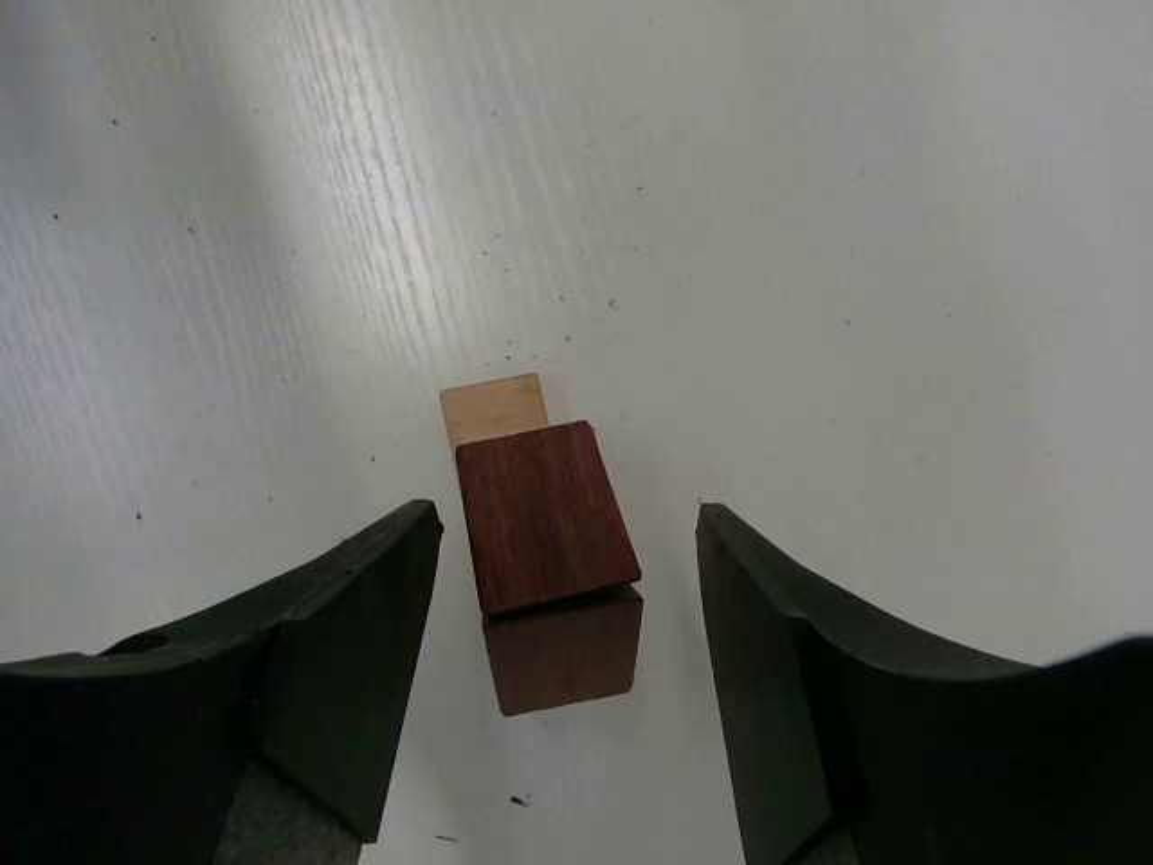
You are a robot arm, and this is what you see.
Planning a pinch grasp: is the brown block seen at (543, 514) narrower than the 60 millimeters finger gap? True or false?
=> true
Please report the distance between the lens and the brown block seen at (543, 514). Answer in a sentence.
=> The distance between the camera and the brown block seen at (543, 514) comes out to 138 millimeters.
